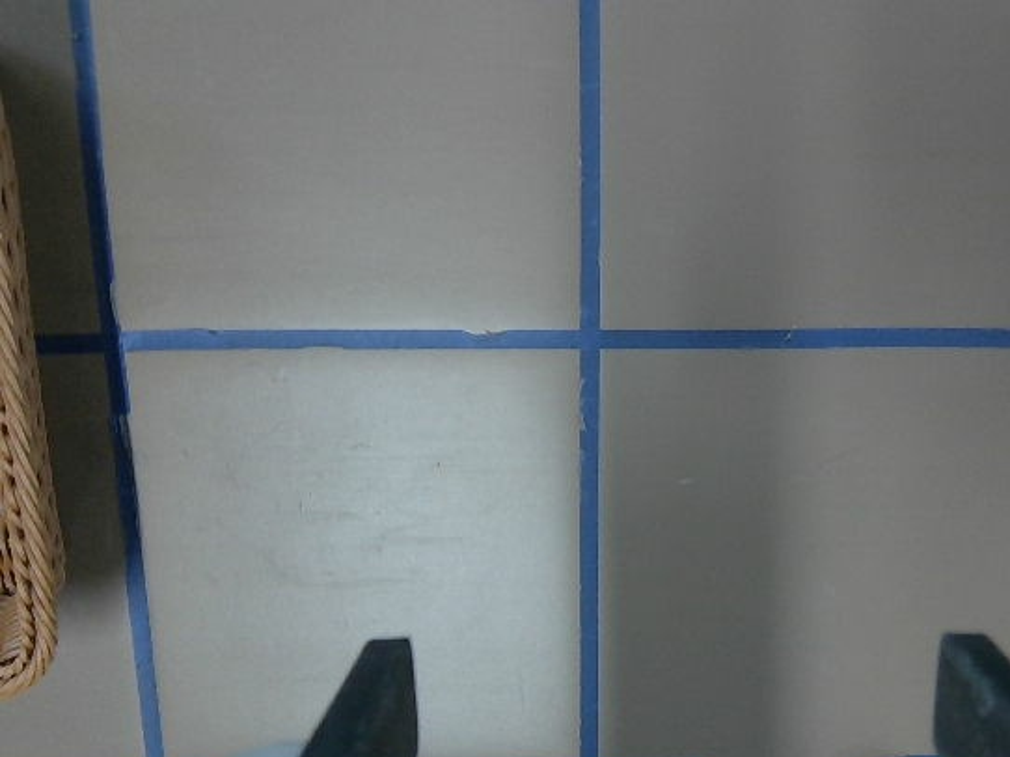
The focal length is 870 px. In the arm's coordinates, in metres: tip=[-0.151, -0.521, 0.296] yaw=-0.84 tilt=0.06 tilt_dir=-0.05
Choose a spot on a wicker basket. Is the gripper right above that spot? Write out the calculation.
Wicker basket: at (30, 536)
Spot straight below the gripper: (622, 426)
Gap right in the image ≈ -0.265 m
Gap up in the image ≈ -0.035 m
Image right, in the arm's axes = (cos(yaw), sin(yaw)) = (cos(-0.84), sin(-0.84)) = (0.667, -0.745)
Image up, in the arm's axes = (-sin(yaw), cos(yaw)) = (0.745, 0.667)
Move = gap right × image right + gap up × image up = -0.265 × (0.667, -0.745) + (-0.035) × (0.745, 0.667) = (-0.203, 0.174) m
Goal = tip + move = (-0.151, -0.521) + (-0.203, 0.174) = (-0.354, -0.347) m
Distance to move = √((-0.203)² + 0.174²) = 0.267 m
Lined up (within 0.02 m)? 0.267 ≥ 0.02, so no
